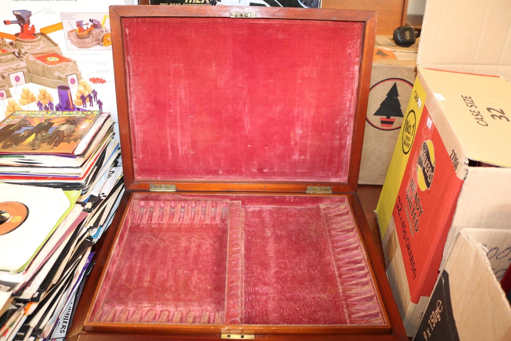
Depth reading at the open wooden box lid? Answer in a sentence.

The camera is 92.5 cm from the open wooden box lid.

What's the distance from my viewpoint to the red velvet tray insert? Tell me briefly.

88.3 cm, roughly.

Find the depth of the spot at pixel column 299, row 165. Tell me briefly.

Somewhere near 97.2 cm.

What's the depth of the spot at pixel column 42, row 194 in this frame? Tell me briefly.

82.6 cm, roughly.

